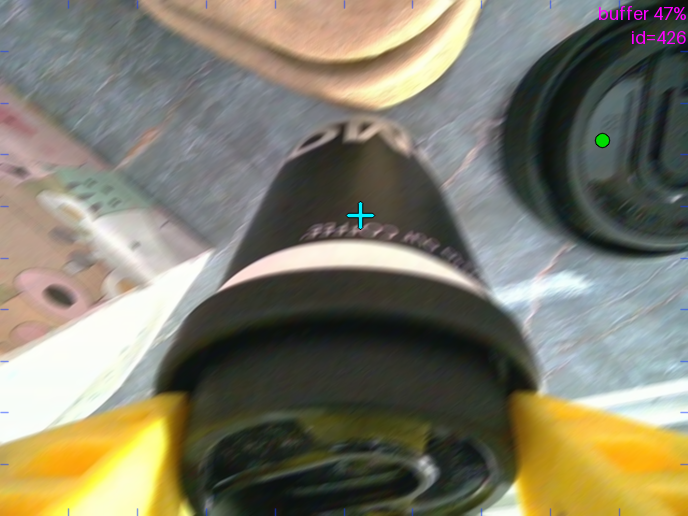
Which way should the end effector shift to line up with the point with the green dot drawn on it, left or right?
right

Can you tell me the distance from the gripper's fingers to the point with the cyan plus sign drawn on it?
4.4 centimeters

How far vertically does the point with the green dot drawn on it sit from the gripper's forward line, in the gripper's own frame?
4.7 centimeters up

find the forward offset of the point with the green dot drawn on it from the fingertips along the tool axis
6.7 centimeters

